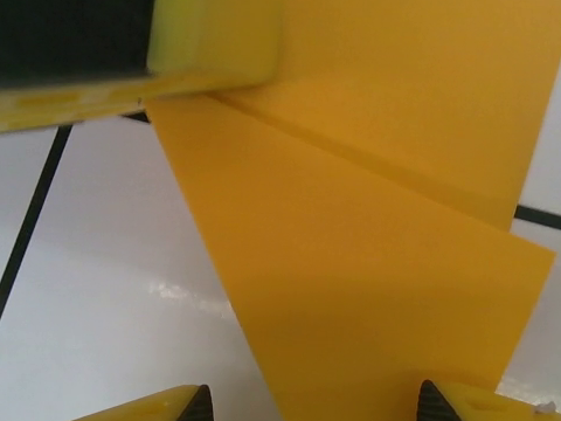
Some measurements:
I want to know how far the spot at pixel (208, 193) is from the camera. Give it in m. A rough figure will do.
0.12 meters
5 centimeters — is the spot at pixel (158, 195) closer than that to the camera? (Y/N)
N
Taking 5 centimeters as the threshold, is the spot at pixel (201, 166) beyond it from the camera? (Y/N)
Y
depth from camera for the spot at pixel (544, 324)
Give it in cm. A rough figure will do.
11 centimeters
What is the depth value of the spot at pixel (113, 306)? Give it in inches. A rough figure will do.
5 inches
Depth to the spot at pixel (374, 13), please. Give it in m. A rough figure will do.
0.13 meters
